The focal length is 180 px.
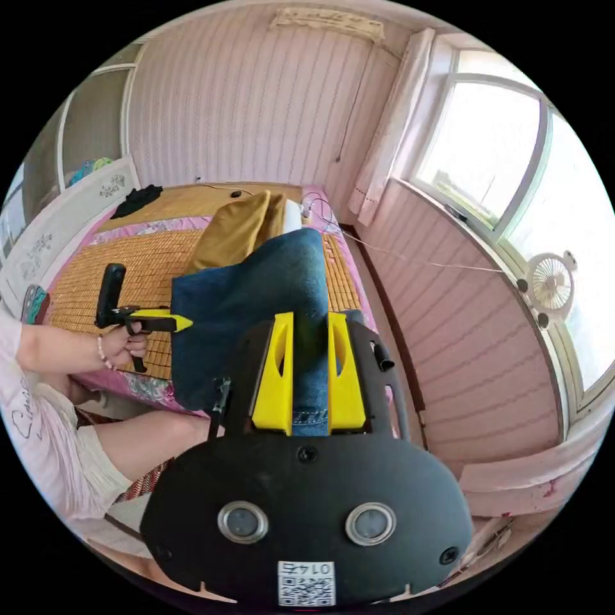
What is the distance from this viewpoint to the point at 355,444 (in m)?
0.05
